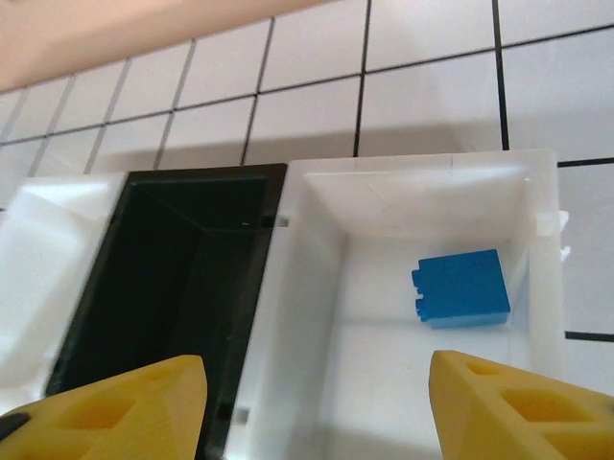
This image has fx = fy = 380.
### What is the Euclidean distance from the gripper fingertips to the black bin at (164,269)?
Roughly 20.5 cm.

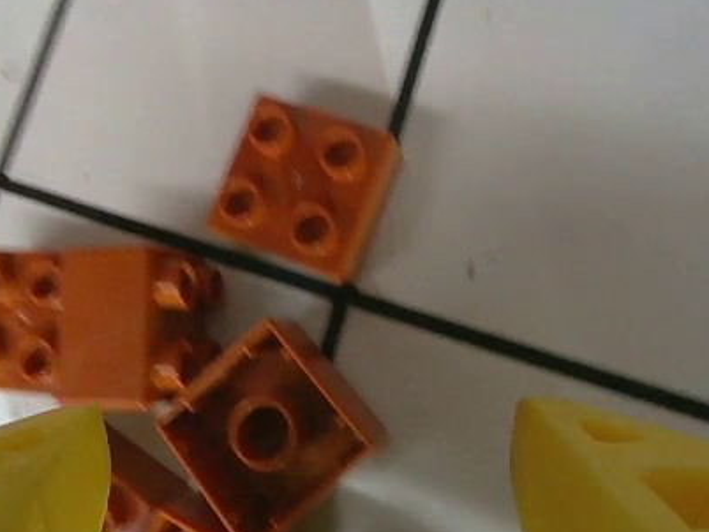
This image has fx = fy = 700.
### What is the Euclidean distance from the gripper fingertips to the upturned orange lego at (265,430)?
Roughly 4.7 cm.

